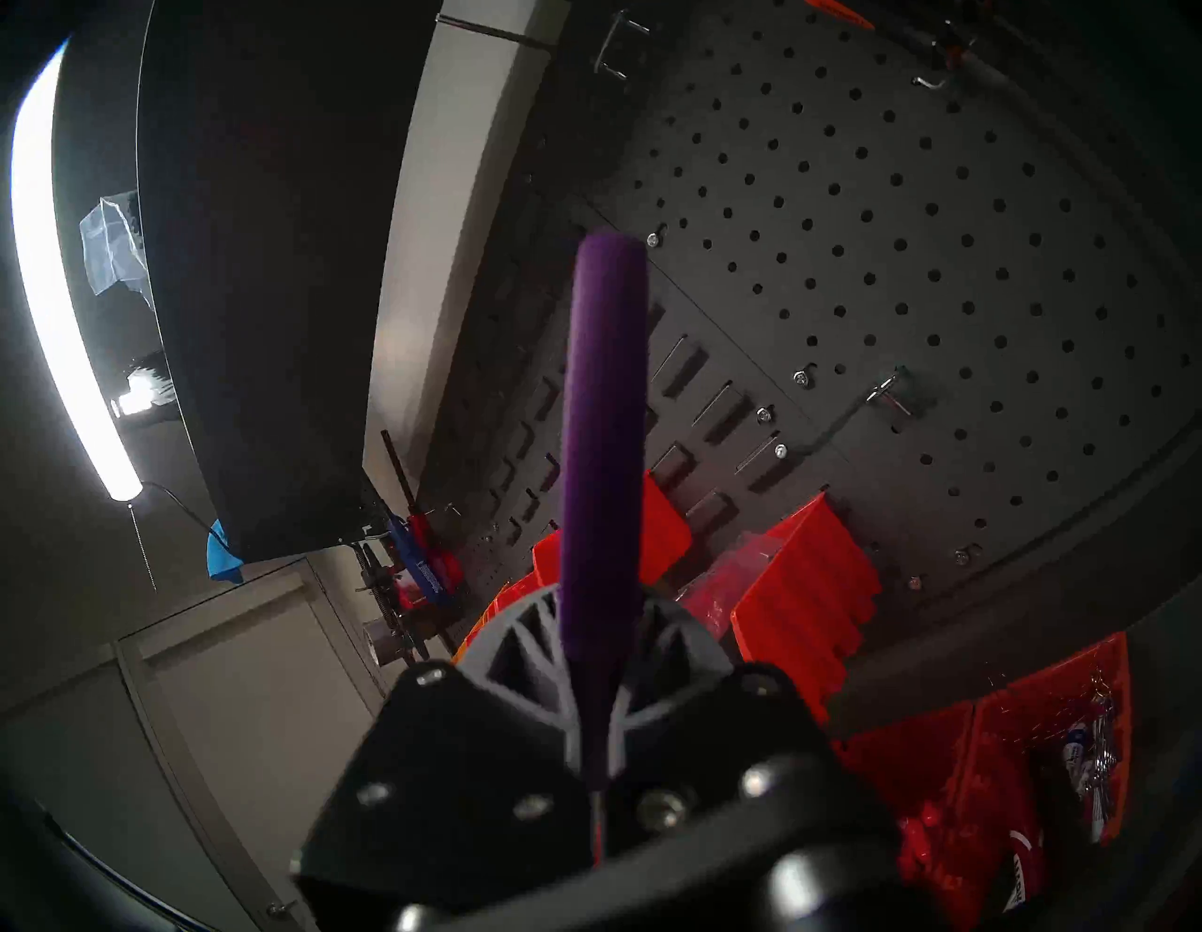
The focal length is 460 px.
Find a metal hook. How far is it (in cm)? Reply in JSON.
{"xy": [885, 392], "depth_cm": 25.7}
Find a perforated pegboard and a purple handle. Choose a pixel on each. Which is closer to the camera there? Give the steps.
Perforated pegboard: pixel (912, 260), depth: about 22.9 cm
Purple handle: pixel (604, 423), depth: about 7.3 cm
Comparison: 7.3 < 22.9
Closer to the camera: purple handle
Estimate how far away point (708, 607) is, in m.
0.283
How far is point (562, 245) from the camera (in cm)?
40.0
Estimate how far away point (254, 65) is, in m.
0.316
